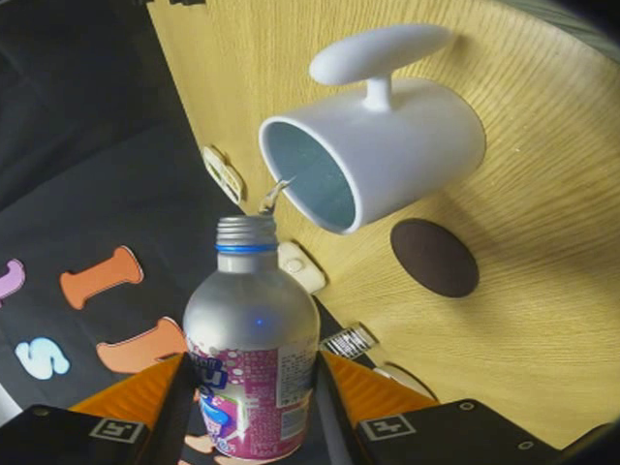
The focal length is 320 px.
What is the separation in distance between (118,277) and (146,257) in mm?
95

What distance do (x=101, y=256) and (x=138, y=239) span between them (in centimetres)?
11.3

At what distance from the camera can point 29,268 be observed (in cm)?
60.9

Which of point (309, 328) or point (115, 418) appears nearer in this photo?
point (115, 418)

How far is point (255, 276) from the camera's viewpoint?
122mm

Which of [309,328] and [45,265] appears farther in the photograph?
[45,265]

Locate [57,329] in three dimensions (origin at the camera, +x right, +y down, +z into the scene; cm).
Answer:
(-65.6, 29.9, 60.8)

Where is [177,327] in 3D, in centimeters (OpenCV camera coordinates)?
(-31.0, 26.5, 68.2)

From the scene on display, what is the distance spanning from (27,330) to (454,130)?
101.5 centimetres

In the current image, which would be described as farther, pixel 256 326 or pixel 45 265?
pixel 45 265

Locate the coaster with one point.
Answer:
[435,258]

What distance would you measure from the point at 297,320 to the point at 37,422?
103 mm

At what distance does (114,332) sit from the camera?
650mm

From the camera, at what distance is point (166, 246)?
2.348 feet

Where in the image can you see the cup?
[381, 147]

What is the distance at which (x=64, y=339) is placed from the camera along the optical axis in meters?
0.609

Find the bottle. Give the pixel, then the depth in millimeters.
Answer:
(251, 340), 108 millimeters

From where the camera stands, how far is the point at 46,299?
611 millimetres

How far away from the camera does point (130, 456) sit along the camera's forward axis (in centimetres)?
5.0

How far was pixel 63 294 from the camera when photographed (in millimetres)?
626

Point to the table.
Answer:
[585, 292]
